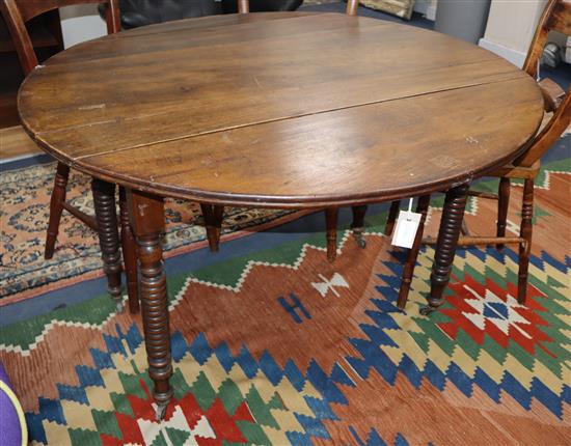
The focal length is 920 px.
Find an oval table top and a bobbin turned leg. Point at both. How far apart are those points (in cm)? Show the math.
Oval table top: pixel (279, 108), depth ≈ 213.4 cm
Bobbin turned leg: pixel (154, 290), depth ≈ 214.7 cm
Offset across the image ≈ 51.3 cm
Depth offset = 214.7 − 213.4 = 1.3 cm
Total distance = √(offset across the image² + depth offset²) = √(51.3² + 1.3²) = 51.3 cm
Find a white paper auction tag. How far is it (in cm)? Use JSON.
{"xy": [406, 227], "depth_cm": 223.9}
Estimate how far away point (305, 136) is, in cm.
201.1
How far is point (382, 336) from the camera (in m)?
2.558
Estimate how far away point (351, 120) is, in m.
2.082
